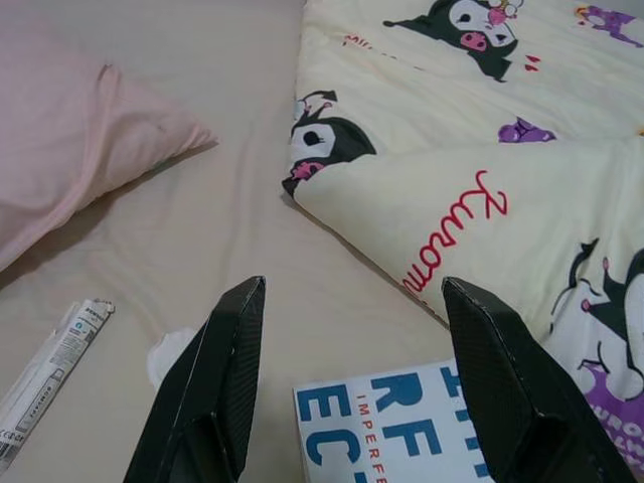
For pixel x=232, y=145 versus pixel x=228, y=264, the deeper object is pixel x=232, y=145.
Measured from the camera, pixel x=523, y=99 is 0.583 metres away.
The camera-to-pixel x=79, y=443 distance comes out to 0.314 metres.
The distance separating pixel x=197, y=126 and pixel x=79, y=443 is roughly 0.345 metres.
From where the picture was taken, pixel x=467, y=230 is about 0.376 metres away.
